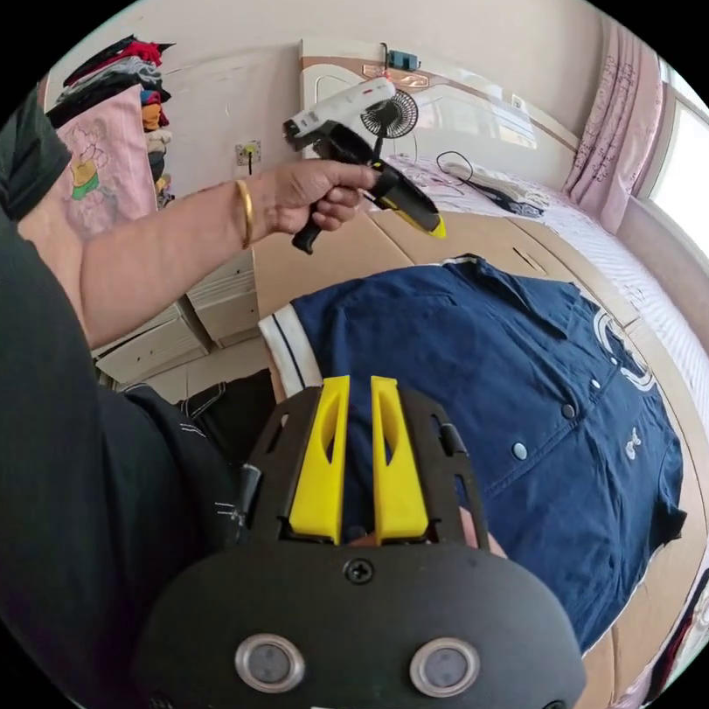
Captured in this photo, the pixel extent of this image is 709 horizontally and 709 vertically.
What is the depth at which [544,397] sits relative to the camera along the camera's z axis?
0.386m

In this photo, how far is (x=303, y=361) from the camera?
1.414 feet

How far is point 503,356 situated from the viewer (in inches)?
17.37

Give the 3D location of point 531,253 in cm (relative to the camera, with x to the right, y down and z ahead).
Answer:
(71.8, -43.6, 81.4)

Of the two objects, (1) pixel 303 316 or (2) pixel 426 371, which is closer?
(2) pixel 426 371

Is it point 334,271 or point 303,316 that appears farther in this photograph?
point 334,271

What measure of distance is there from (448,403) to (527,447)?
0.533ft

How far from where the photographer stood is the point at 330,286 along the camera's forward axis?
20.44 inches

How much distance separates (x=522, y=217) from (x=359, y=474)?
1.682 metres

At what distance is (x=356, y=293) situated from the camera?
51.3cm

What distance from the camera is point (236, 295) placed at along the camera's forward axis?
1417mm

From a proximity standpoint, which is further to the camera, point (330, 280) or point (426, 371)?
point (330, 280)

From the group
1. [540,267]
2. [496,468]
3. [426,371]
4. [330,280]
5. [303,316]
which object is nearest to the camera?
[496,468]

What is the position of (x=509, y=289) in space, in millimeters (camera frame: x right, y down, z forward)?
(411, -182, 571)

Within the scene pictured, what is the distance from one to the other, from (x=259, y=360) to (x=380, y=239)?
4.106 ft

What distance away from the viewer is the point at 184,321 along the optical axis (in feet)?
4.443

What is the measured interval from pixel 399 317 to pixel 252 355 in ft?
4.759

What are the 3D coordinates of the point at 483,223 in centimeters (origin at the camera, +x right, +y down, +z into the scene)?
(56.1, -59.4, 92.4)

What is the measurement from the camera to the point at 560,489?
0.931ft

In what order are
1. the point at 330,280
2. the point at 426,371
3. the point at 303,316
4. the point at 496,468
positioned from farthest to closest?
the point at 330,280, the point at 303,316, the point at 426,371, the point at 496,468

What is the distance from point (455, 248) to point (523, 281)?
0.242 meters

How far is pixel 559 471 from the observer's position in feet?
0.991

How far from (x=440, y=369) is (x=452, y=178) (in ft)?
5.337
